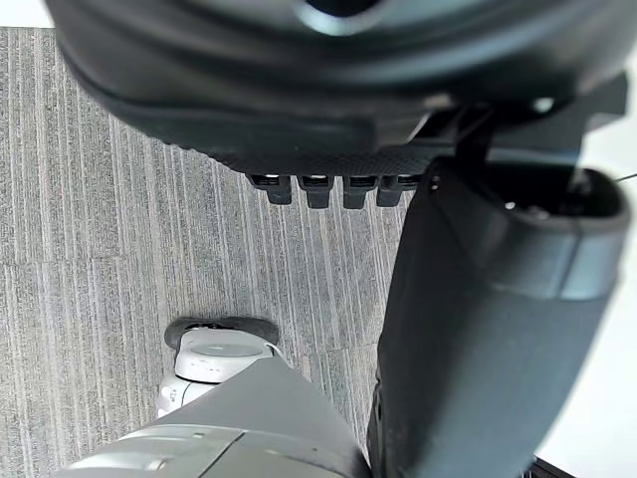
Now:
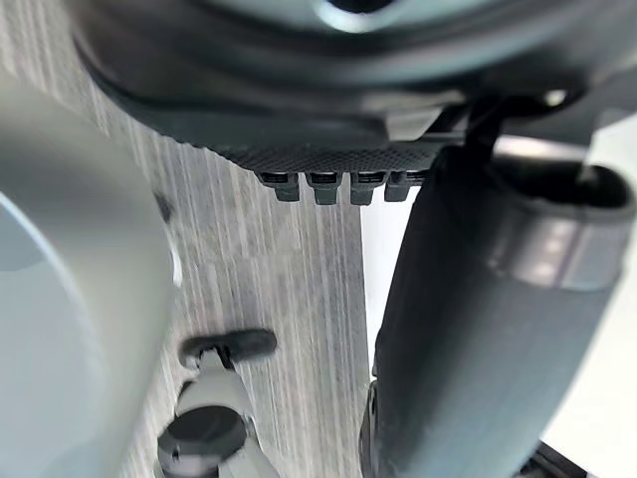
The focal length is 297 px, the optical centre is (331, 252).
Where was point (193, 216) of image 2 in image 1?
[297, 308]
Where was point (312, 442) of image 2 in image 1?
out of view
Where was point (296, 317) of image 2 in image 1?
hidden
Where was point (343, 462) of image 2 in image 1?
out of view
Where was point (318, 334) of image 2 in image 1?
hidden
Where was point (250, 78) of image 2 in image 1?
on the gripper
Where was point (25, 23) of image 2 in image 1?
[165, 154]
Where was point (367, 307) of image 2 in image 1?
hidden
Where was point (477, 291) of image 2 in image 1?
on the gripper
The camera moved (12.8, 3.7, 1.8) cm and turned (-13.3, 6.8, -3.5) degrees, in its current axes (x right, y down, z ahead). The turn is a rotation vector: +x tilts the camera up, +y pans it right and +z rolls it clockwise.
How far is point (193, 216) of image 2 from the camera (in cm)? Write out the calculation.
Match in image 1: (297, 308)
Lens distortion: small
Without the rotation = (297, 308) rotated by (13.3, -6.8, 3.5) degrees = (260, 236)
Disparity in x = 260 − 193 = 67 px
Pixels from centre = 260 − 331 = -71 px
Depth = (focal length × move right − pixels from centre × move ahead) ÷ disparity = (297 × 12.8 − (-71) × 1.8) ÷ 67 = (3801.6 − (-127.8)) ÷ 67 = 3929.4 ÷ 67 = 58.6 cm
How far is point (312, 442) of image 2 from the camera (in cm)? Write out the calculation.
Match in image 1: out of view, so can't triangulate
Estimated depth ≈ 78.7 cm
